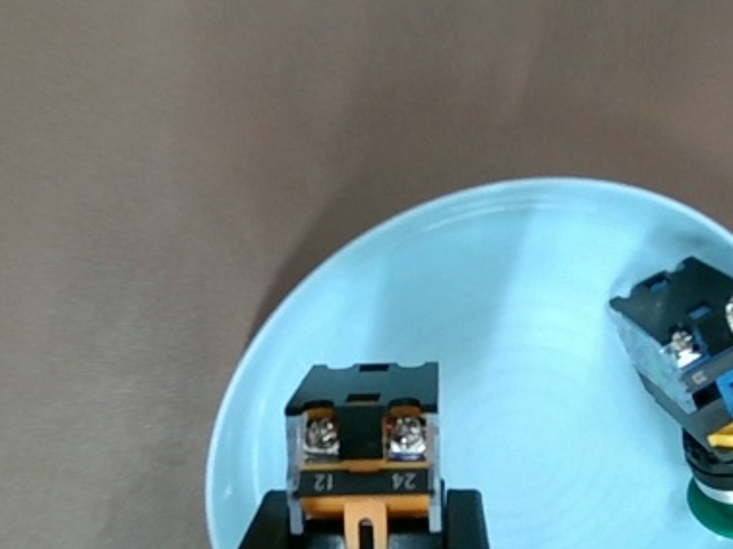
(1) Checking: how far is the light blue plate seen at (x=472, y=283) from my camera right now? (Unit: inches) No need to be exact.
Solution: Roughly 8 in from the viewpoint.
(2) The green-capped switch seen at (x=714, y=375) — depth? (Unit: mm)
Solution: Close to 191 mm.
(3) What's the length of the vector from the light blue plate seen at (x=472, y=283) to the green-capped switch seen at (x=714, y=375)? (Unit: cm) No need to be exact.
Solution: 7 cm or so.
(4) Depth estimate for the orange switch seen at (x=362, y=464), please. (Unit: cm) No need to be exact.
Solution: The orange switch seen at (x=362, y=464) sits about 14 cm away.
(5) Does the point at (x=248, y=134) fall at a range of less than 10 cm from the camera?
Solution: No.
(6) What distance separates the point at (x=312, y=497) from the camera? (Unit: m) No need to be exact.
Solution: 0.14 m.
